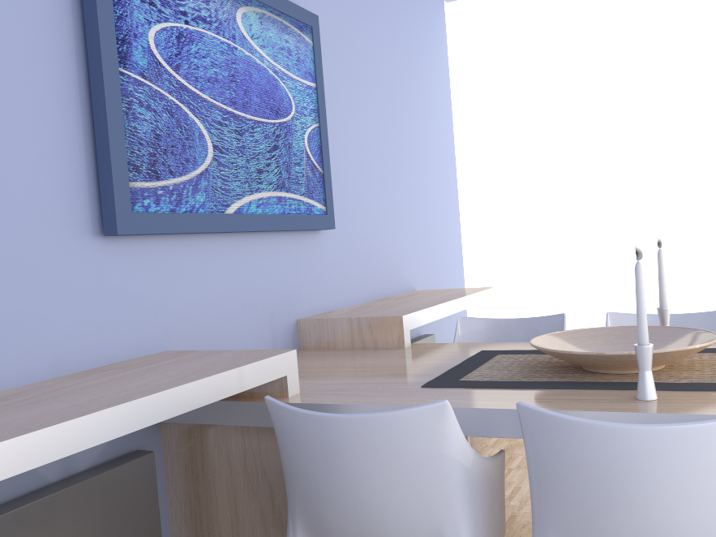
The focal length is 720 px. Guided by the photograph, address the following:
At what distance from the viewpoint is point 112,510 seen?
1.87m

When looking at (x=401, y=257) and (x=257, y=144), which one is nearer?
(x=257, y=144)

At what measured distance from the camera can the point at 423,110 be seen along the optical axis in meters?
4.32

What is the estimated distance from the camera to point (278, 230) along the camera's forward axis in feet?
8.84

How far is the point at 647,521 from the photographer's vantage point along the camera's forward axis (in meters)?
1.25

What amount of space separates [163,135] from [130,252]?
1.18ft

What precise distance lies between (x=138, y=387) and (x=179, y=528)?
0.76 m

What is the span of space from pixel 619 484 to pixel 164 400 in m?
0.91

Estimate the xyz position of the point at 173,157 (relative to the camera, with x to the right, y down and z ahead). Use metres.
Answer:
(-0.56, -0.33, 2.18)

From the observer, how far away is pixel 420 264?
4.13 metres

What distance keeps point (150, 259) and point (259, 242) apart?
0.58 m

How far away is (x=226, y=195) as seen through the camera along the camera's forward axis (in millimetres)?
2403

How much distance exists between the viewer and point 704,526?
122 cm

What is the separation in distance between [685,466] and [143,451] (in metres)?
1.42

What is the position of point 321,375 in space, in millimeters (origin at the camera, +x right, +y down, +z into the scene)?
(-114, 335, 2242)

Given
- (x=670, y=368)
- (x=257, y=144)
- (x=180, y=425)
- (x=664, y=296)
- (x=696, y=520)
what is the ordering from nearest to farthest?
(x=696, y=520), (x=670, y=368), (x=180, y=425), (x=664, y=296), (x=257, y=144)

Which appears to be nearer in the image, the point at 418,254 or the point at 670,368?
the point at 670,368

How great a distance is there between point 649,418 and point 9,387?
145 centimetres

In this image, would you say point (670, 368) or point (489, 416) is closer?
point (489, 416)

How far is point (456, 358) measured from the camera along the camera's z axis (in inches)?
93.4

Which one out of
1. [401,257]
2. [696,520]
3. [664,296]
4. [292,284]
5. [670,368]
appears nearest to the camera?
[696,520]

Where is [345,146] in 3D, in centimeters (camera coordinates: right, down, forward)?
(-6, -57, 337)

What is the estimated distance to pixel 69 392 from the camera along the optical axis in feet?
5.24
